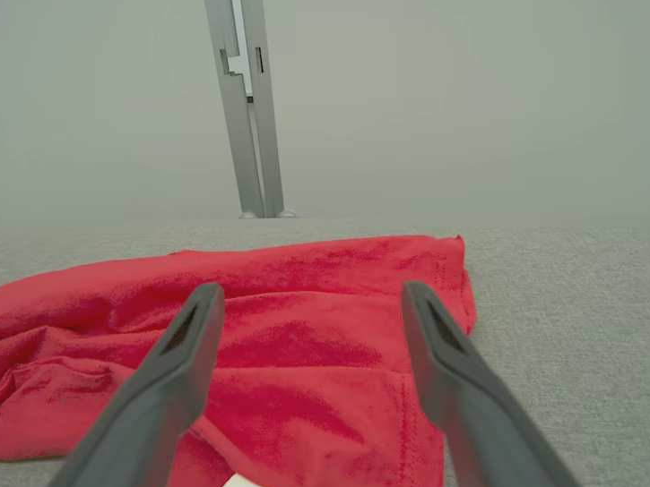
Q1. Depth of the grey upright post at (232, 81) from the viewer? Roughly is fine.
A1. 683 mm

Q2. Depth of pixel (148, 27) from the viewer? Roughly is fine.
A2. 653 mm

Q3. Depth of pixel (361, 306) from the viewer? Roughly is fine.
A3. 257 mm

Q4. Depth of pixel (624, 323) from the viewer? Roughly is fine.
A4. 282 mm

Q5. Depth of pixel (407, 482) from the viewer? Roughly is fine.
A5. 168 mm

